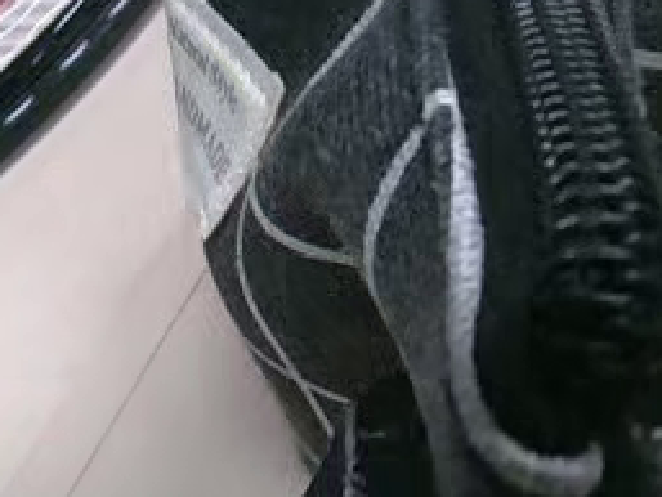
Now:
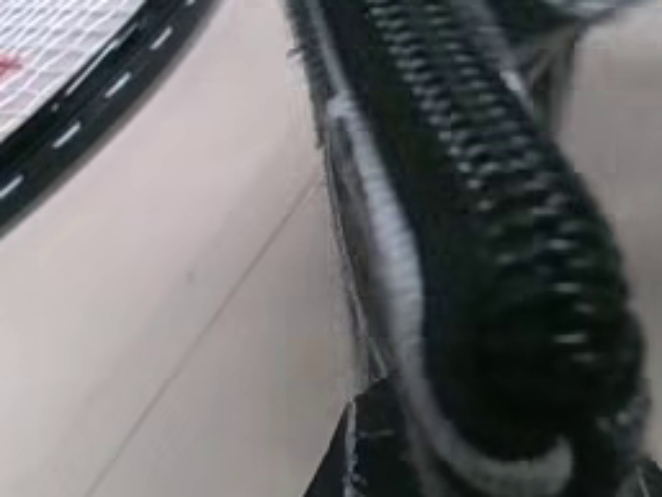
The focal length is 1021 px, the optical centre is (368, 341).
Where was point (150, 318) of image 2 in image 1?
[181, 212]
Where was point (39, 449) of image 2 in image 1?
[85, 340]
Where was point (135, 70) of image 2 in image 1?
out of view
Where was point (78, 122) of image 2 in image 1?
[85, 41]
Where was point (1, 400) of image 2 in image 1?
[38, 303]
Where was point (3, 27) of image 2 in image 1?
out of view
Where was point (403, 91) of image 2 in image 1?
on the gripper
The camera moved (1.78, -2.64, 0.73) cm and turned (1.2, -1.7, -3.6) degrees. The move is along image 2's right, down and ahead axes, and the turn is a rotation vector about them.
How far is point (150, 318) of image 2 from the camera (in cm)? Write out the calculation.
Same point in image 1: (181, 212)
Lens distortion: small
Without the rotation = (181, 212) rotated by (-1.2, 1.7, 3.6) degrees = (220, 224)
Shift in y = 224 - 318 = -94 px
Pixels from centre = 224 - 341 = -117 px
Depth = (focal length * move down - pixels from centre * move ahead) / shift = (1021 * (-2.64) - (-117) * 0.73) / (-94) = (-2695.44 - (-85.41)) / (-94) = -2610.03 / (-94) = 27.8 cm
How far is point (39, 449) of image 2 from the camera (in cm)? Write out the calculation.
Same point in image 1: (85, 340)
Lens distortion: small
Without the rotation = (85, 340) rotated by (-1.2, 1.7, 3.6) degrees = (117, 345)
Shift in y = 345 - 449 = -104 px
Pixels from centre = 345 - 341 = 4 px
Depth = (focal length * move down - pixels from centre * move ahead) / shift = (1021 * (-2.64) - 4 * 0.73) / (-104) = (-2695.44 - 2.92) / (-104) = -2698.36 / (-104) = 25.9 cm
